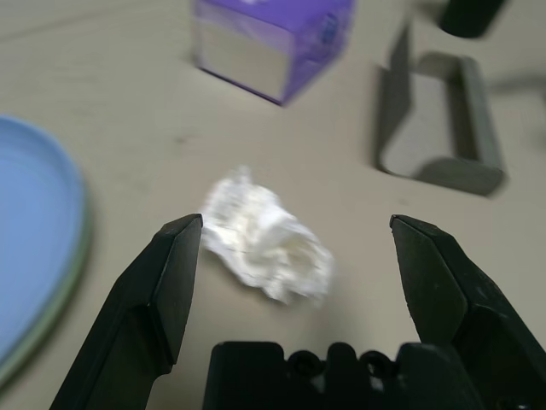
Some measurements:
**Question:** Which is the closer of the two, the bench at [129, 112] or the crumpled tissue at [269, 243]?
1) the bench
2) the crumpled tissue
**Answer:** 2

**Question:** Guess how far the point at [41, 214] is from the lens.
1) 68 centimetres
2) 35 centimetres
3) 18 centimetres
4) 132 centimetres
**Answer:** 3

**Question:** Which object has the greater depth, the point at [468, 342] or the point at [424, 154]?
1) the point at [468, 342]
2) the point at [424, 154]
**Answer:** 2

**Question:** How much distance separates the camera from the point at [514, 292]?
1) 19 centimetres
2) 9 centimetres
**Answer:** 1

**Question:** Depth to the point at [90, 301], please.
1) 33 centimetres
2) 17 centimetres
**Answer:** 2

**Question:** Along the viewing direction, how far away is the point at [152, 230]?
1) 20 centimetres
2) 13 centimetres
**Answer:** 1

